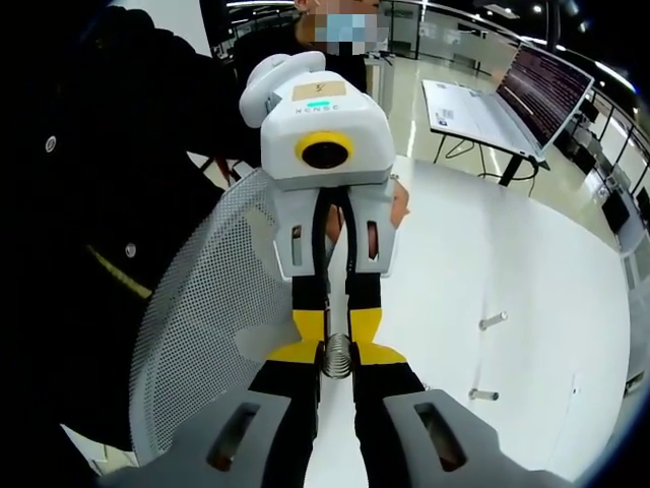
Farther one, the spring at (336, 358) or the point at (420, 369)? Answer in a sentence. Given the spring at (336, 358) and the point at (420, 369), the farther one from the lens is the point at (420, 369).
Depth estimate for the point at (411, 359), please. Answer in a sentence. The picture puts the point at (411, 359) at a depth of 248 millimeters.
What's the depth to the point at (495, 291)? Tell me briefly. The point at (495, 291) is at a depth of 282 millimeters.
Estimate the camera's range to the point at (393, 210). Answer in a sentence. From the viewpoint of this photo, the point at (393, 210) is 138 millimeters away.
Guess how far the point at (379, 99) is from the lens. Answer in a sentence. The distance from the camera to the point at (379, 99) is 1659 millimeters.
